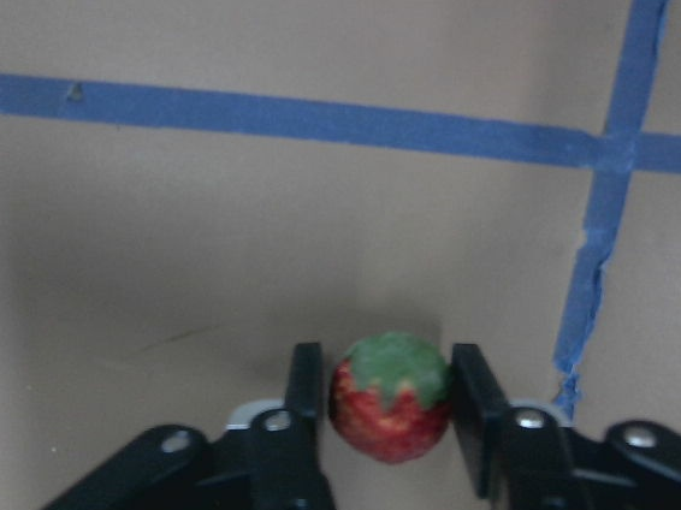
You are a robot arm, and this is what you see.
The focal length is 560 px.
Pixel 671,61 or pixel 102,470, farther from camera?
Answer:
Pixel 671,61
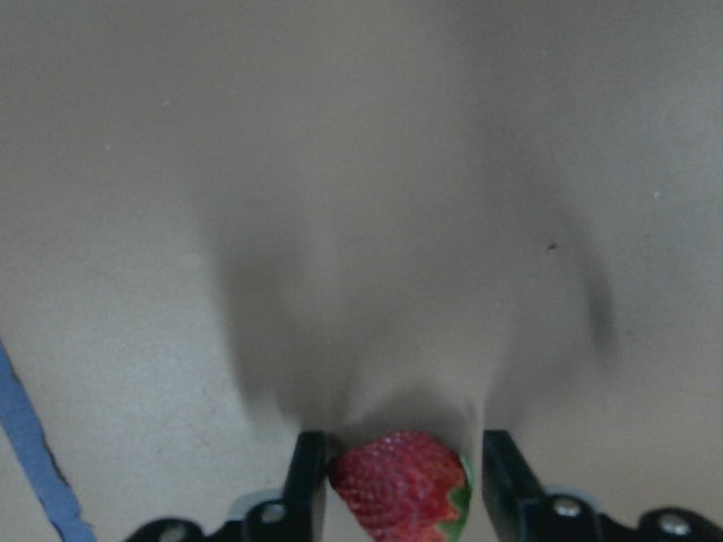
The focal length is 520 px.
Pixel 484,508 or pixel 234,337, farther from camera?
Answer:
Pixel 484,508
